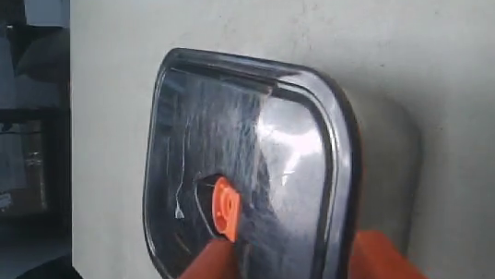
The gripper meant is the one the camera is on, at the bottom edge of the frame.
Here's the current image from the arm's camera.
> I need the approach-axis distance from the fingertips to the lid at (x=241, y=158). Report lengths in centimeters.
12 cm from the fingertips.
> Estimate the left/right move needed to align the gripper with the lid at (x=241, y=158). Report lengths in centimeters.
3 cm left or so.
